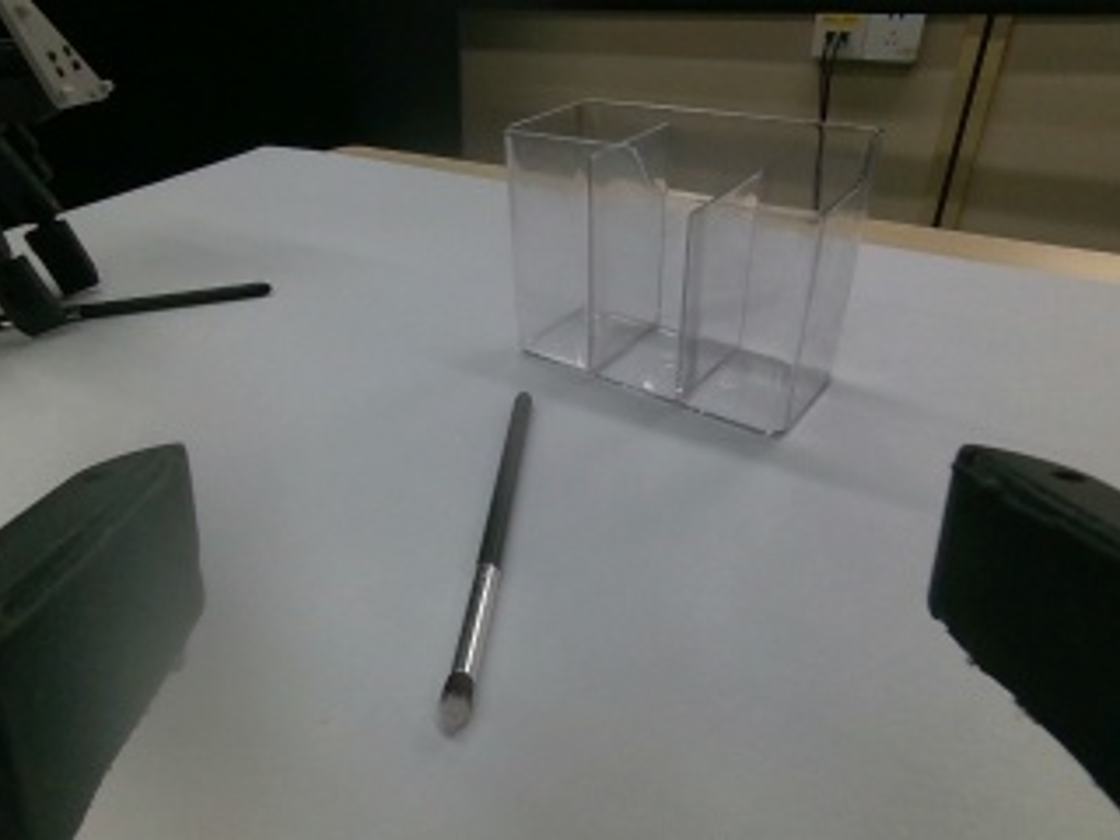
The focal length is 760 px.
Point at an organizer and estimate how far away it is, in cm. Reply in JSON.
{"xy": [691, 211], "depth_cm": 26.0}
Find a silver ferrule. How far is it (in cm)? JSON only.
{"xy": [484, 586], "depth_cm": 22.6}
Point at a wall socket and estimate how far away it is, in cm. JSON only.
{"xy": [869, 43], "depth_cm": 129.0}
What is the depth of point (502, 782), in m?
0.18
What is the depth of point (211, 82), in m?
1.00
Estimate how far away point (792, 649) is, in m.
0.20
